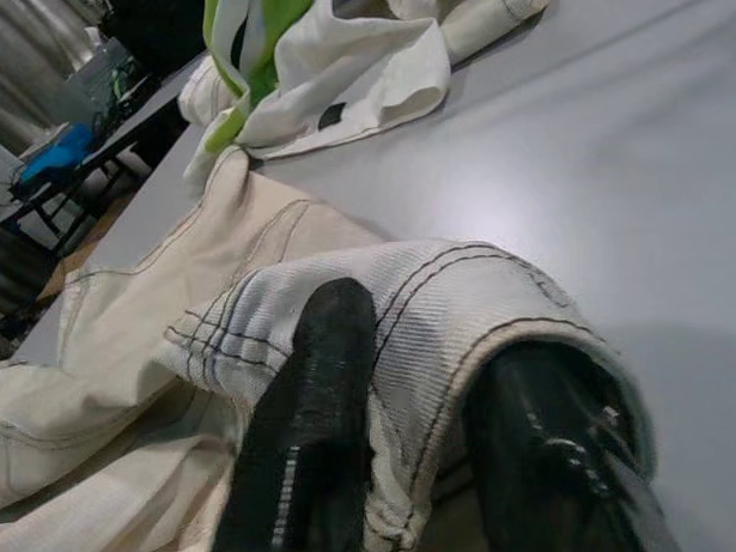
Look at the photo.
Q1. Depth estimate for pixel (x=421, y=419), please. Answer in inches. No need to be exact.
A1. about 3 in

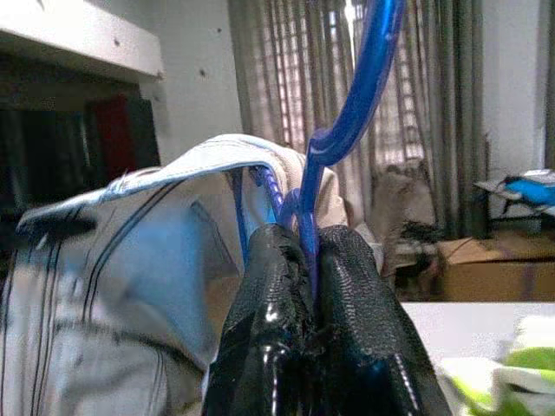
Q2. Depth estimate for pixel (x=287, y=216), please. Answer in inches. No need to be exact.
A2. about 4 in

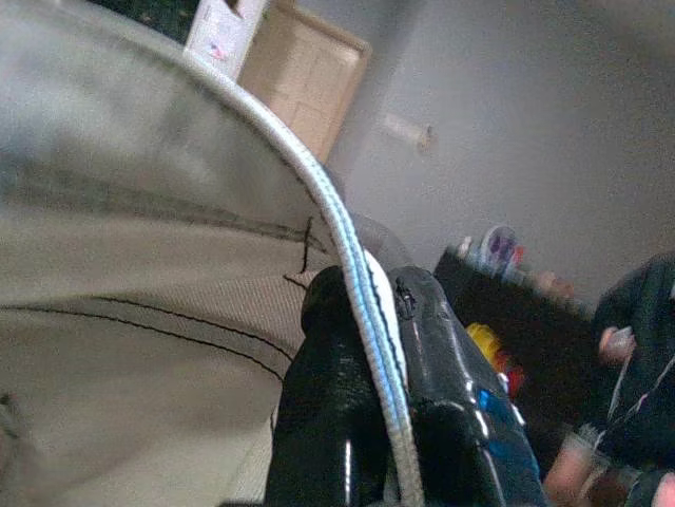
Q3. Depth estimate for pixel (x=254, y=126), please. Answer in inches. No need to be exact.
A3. about 3 in

